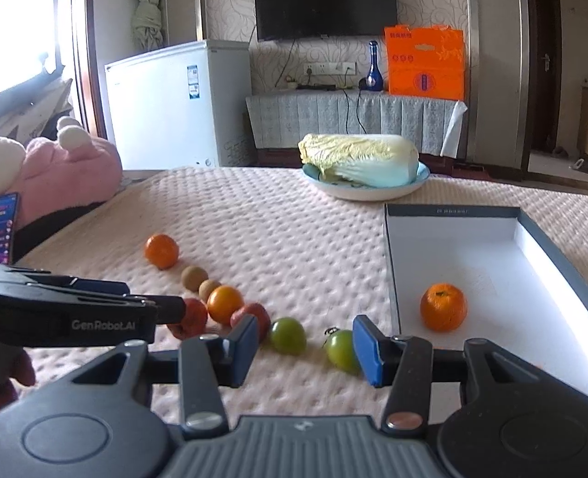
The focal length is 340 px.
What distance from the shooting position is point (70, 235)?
18.03 inches

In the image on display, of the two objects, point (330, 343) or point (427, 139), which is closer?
point (330, 343)

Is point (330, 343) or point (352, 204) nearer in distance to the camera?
point (330, 343)

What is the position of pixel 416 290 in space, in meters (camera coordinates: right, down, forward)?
(0.112, 0.047, 0.296)

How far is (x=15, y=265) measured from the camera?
379mm

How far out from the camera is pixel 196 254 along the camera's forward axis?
387mm

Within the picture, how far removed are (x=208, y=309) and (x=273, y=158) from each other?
184.0cm

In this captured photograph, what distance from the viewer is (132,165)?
210.6cm

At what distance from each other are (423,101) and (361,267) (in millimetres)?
1528

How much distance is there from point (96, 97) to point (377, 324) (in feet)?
8.03

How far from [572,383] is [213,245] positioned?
15.46 inches

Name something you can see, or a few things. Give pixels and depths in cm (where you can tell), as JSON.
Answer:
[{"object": "green tomatoes", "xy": [289, 335], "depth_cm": 23.8}, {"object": "orange", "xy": [444, 307], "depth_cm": 23.1}, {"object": "box", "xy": [475, 251], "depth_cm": 34.2}, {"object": "blown-out window", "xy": [1, 25]}, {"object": "green tomato", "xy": [343, 348], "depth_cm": 21.9}]

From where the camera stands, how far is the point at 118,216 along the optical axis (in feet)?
1.64

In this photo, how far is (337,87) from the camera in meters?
2.00

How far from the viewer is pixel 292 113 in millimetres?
1852

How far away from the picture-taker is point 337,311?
0.29 meters

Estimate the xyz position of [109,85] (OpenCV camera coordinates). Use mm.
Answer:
(-1218, -999, 1845)

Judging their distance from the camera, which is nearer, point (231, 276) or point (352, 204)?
point (231, 276)
